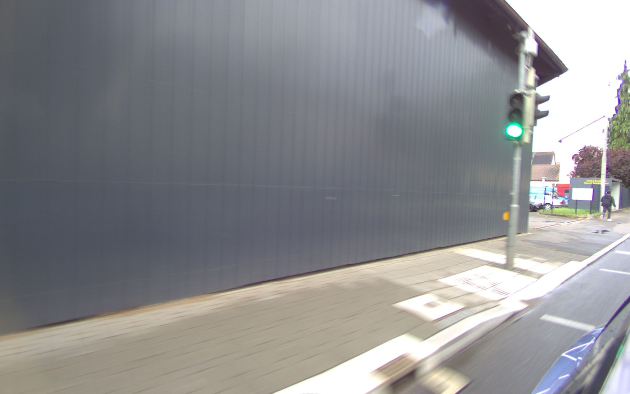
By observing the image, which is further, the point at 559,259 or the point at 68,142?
the point at 559,259

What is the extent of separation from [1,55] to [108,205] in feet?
4.58

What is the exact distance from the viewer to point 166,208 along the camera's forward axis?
3.49 meters

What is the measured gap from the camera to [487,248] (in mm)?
7836

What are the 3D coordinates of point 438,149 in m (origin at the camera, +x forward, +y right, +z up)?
(7.19, 2.81, 0.92)

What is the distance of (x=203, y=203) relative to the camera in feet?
12.3

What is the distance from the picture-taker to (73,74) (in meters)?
2.89

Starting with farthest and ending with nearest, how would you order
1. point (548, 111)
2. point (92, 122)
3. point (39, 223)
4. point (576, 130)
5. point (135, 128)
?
1. point (576, 130)
2. point (548, 111)
3. point (135, 128)
4. point (92, 122)
5. point (39, 223)

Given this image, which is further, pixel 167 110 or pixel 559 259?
pixel 559 259

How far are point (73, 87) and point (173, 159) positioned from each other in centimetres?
105

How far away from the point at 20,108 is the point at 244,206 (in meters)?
2.28

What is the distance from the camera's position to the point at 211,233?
3792mm

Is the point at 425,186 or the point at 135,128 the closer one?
the point at 135,128

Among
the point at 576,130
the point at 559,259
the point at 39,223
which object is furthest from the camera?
the point at 576,130

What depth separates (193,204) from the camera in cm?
368

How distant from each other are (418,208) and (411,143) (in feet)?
4.26

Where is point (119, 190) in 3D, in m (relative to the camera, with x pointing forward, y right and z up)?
(3.18, -1.86, 0.02)

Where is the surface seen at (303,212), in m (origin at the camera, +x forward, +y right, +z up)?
(4.74, -0.11, -0.27)

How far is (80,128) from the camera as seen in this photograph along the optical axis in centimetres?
294

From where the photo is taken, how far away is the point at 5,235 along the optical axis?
2.66m

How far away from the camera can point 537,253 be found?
24.8 ft

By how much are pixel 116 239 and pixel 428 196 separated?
5844 millimetres

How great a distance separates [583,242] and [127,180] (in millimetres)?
11891
